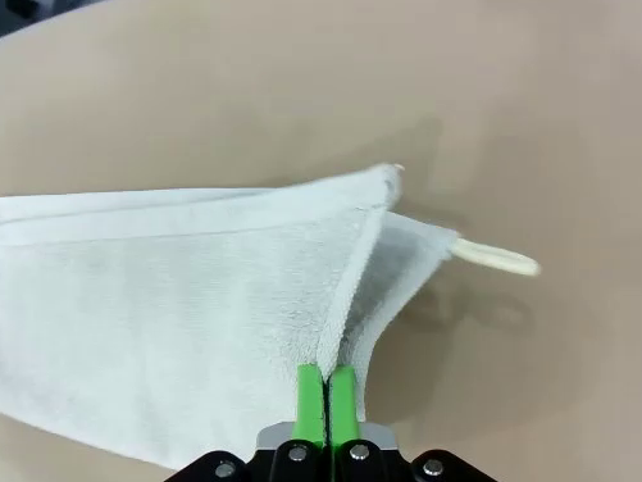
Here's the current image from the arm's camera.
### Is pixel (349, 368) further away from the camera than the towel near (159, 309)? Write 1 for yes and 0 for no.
0

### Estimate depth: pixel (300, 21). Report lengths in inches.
9.5

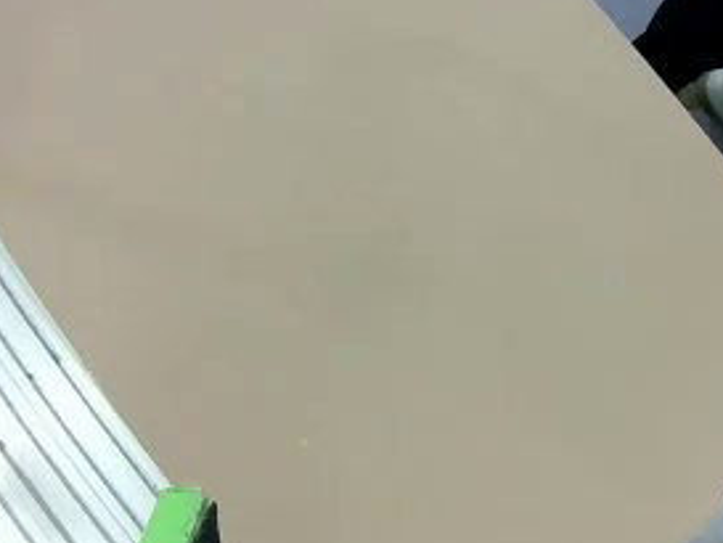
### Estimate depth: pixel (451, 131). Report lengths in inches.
33.4

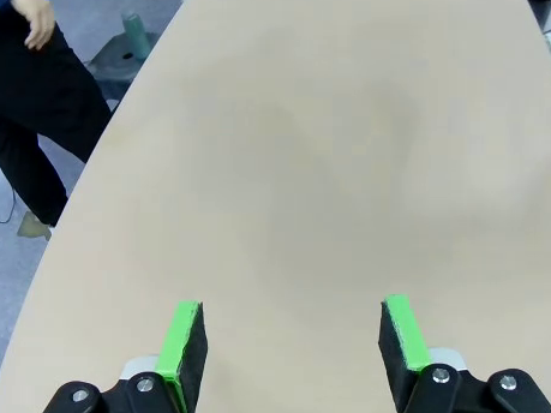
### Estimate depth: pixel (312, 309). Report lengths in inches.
14.5

